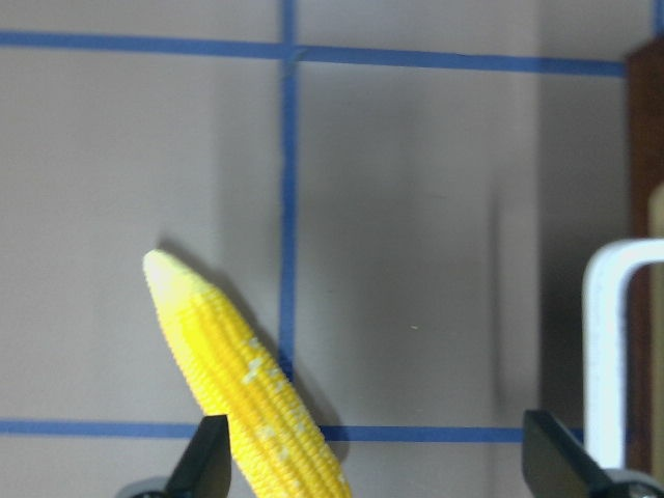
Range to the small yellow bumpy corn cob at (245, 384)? ~11.4 in
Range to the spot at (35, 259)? ~11.6 in
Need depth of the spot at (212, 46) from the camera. ~12.0 in
